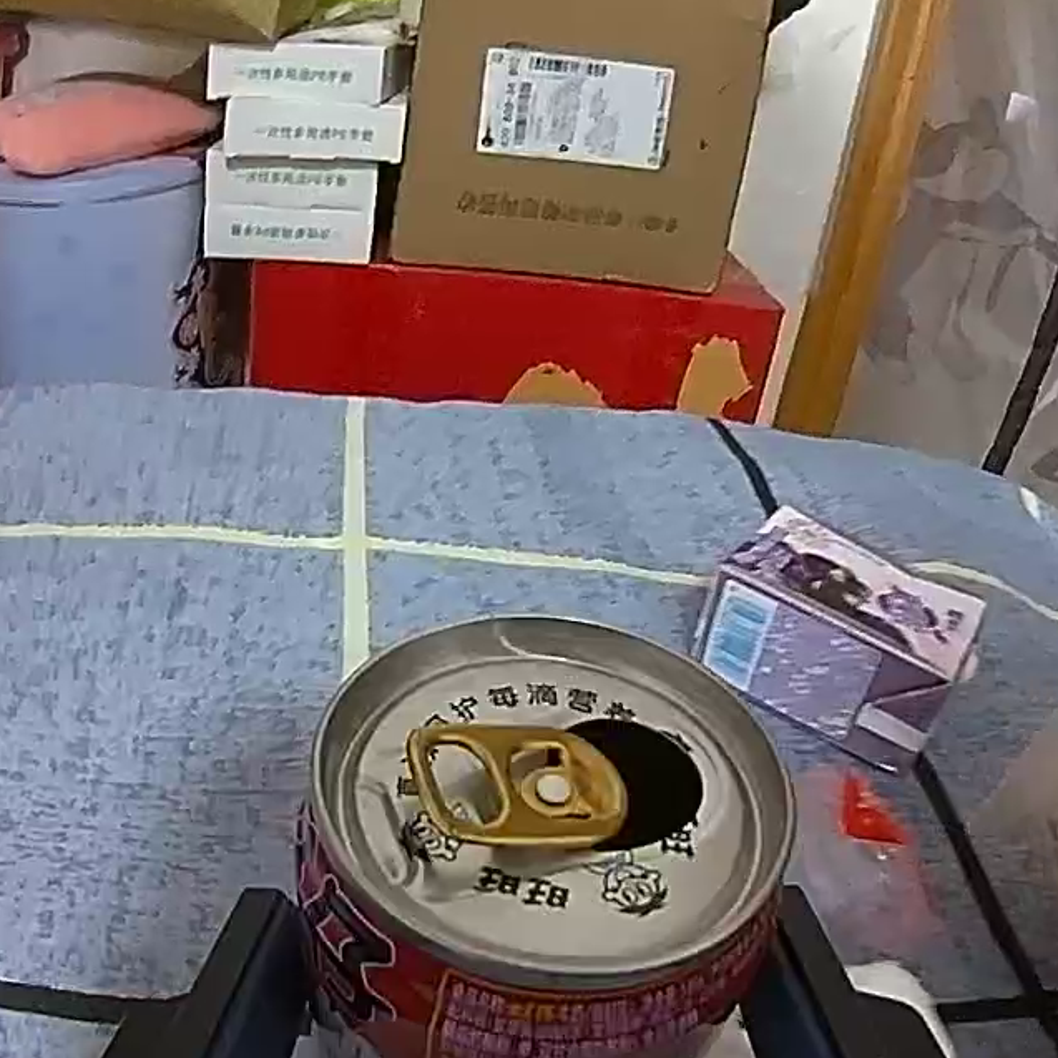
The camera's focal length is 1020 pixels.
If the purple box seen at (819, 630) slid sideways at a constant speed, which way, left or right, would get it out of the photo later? left
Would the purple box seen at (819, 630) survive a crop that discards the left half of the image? yes
